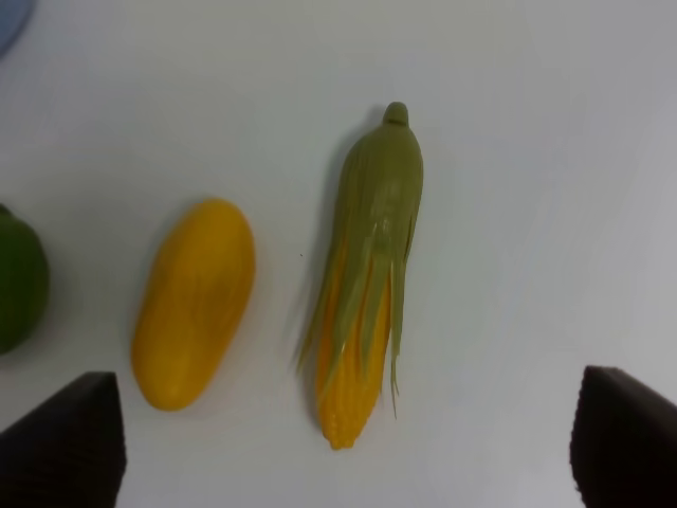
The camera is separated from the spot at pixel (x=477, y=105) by 40.3 centimeters.
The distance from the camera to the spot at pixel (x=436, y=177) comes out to 39.5 centimeters.
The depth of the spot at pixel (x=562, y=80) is 40.3 centimeters.
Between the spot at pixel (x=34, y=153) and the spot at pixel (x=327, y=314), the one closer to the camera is the spot at pixel (x=327, y=314).
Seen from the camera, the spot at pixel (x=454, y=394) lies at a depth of 36.8 centimeters.
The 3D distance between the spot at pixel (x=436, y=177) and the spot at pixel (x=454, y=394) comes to 13.1 centimeters.
